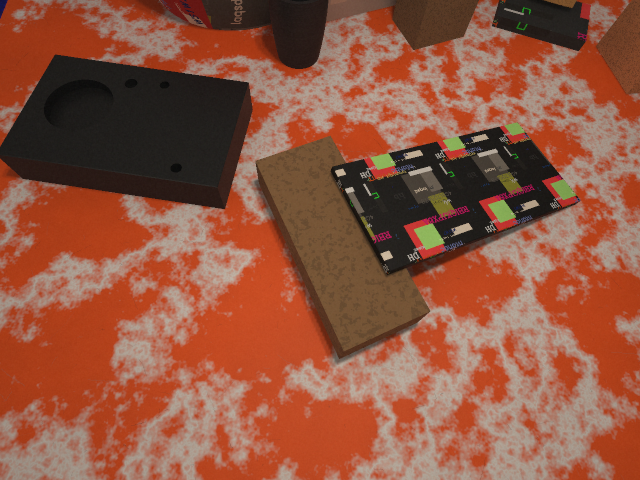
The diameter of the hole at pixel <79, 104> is 4.6 cm.
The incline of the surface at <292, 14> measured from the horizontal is 89°.
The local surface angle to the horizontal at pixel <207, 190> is 89°.
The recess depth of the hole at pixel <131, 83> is 0.6 cm.
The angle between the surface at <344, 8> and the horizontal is 78°.
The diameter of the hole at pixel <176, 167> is 0.7 cm.
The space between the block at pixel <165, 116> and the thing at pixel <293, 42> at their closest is 5.1 cm.
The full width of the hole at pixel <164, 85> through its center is 0.7 cm.
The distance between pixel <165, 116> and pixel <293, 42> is 11.5 cm.
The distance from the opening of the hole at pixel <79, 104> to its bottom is 0.8 cm.
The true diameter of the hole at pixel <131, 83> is 0.9 cm.
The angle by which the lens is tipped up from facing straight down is 25°.
